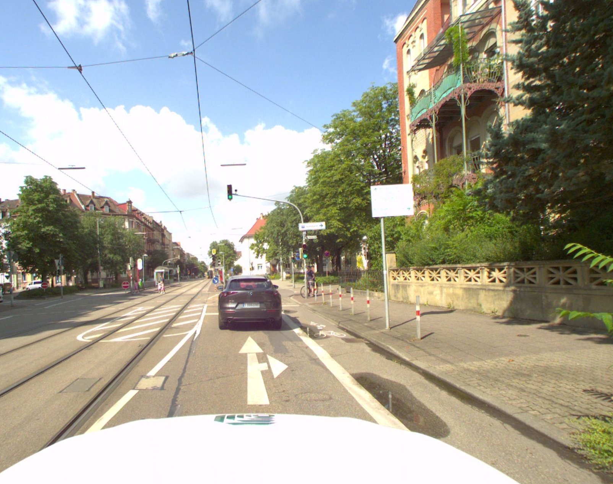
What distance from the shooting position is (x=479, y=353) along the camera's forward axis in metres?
6.88

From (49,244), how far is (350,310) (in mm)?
39049

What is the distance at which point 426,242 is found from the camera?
1457 centimetres

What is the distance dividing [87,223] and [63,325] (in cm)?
5072

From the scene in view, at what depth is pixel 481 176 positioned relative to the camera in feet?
28.3

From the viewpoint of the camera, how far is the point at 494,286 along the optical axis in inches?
428

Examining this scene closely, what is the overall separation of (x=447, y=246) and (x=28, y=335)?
43.9 ft

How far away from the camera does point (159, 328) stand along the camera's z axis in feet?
32.5

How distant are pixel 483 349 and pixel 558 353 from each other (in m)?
1.00

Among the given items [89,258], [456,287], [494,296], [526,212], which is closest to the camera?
[526,212]

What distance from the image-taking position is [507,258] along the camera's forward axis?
10921 mm

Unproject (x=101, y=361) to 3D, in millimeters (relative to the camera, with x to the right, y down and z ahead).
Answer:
(-3672, 2102, 5939)

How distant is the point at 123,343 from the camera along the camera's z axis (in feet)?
25.7

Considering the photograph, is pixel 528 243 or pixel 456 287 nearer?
pixel 528 243

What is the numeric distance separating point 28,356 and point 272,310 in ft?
18.6

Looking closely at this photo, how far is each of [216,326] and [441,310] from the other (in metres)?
6.94

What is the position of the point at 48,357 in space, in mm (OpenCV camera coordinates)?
(-5047, 2211, 6320)

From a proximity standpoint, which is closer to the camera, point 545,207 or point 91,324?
point 545,207

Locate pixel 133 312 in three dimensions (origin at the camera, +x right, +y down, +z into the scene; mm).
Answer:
(-7388, 2951, 14586)

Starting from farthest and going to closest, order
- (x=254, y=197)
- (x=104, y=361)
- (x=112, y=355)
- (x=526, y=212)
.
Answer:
(x=254, y=197) > (x=526, y=212) > (x=112, y=355) > (x=104, y=361)

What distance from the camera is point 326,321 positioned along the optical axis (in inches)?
469

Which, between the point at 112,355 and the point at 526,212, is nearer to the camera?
the point at 112,355

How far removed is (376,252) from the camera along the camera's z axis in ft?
60.7
